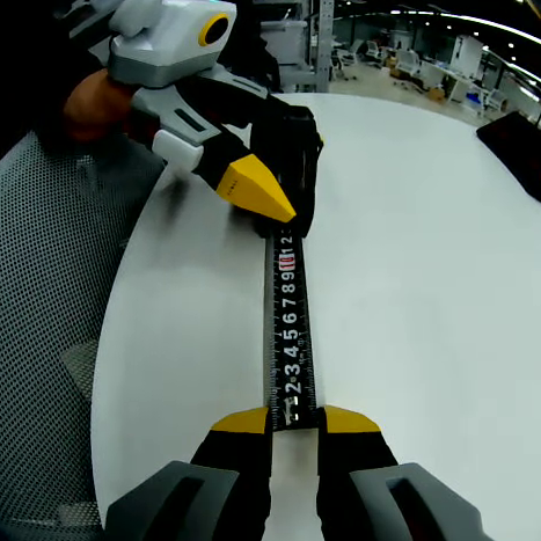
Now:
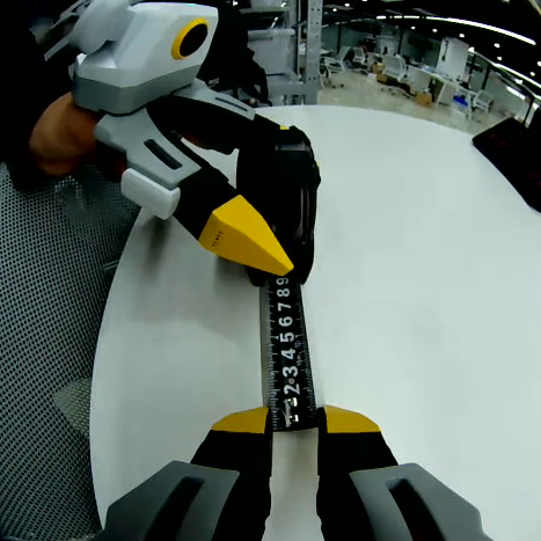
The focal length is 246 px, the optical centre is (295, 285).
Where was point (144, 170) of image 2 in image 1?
[174, 131]
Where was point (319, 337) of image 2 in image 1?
[318, 283]
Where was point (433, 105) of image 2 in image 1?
[446, 102]
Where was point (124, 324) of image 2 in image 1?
[138, 272]
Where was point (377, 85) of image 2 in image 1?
[389, 79]
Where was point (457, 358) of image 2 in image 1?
[449, 315]
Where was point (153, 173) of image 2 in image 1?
[182, 133]
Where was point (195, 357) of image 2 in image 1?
[203, 298]
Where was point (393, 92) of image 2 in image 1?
[405, 86]
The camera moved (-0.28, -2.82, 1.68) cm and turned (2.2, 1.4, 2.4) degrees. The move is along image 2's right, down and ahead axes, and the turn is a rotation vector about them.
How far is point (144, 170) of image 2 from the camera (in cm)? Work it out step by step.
Same point in image 1: (174, 131)
Lens distortion: too large to triangulate
Depth by eye ~ 9.5 cm
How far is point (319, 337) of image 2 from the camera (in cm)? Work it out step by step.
Same point in image 1: (318, 283)
Lens distortion: small
Without the rotation = (318, 283) rotated by (-2.2, -1.4, -2.4) degrees = (312, 292)
Disparity in y = 292 - 337 = -45 px
Pixels from centre = 292 - 285 = 7 px
Depth = (focal length * move down - pixels from centre * move ahead) / disparity = (246 * (-2.82) - 7 * 1.68) / (-45) = (-693.72 - 11.76) / (-45) = -705.48 / (-45) = 15.7 cm
